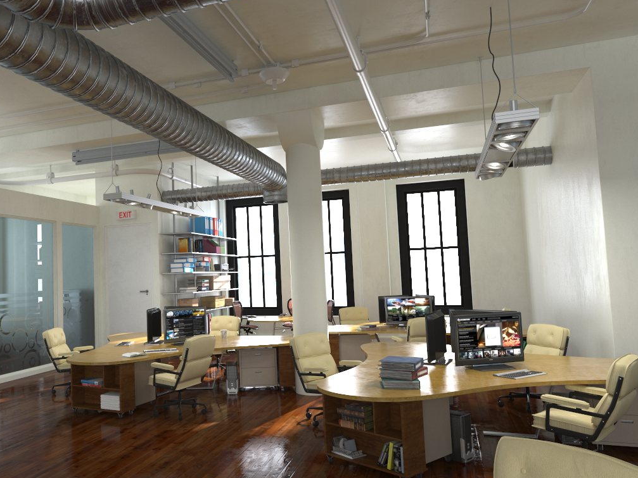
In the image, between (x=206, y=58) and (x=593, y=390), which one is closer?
(x=593, y=390)

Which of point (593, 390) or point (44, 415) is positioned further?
point (44, 415)

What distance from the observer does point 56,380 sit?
30.6ft

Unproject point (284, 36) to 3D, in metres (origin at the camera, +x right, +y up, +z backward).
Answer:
(-0.39, 2.28, -6.38)

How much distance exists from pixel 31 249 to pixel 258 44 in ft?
21.7

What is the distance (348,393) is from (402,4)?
3.86 m

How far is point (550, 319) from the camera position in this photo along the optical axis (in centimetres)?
1144

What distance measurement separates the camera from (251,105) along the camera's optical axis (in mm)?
8386

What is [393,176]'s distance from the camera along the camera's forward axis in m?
10.8

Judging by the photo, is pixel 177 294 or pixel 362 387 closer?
pixel 362 387

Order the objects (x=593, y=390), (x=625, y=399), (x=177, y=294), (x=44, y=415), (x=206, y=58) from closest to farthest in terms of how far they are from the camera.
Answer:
1. (x=625, y=399)
2. (x=593, y=390)
3. (x=206, y=58)
4. (x=44, y=415)
5. (x=177, y=294)

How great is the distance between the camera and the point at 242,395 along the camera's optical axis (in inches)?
325

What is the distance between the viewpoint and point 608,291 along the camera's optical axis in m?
7.42

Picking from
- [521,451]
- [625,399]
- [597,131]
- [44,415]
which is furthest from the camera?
[597,131]

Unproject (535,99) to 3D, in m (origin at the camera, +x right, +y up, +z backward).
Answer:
(3.39, 2.25, -9.87)

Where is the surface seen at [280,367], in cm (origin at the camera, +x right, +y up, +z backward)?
(-58, -194, -852)

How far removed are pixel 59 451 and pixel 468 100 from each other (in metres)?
7.02

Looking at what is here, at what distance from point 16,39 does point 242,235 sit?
1784 cm

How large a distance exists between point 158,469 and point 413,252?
1783cm

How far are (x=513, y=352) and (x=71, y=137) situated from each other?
7.32 m

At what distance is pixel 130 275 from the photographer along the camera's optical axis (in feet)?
40.1

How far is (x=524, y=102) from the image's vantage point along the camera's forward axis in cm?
1004

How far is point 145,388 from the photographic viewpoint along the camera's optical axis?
24.3 feet
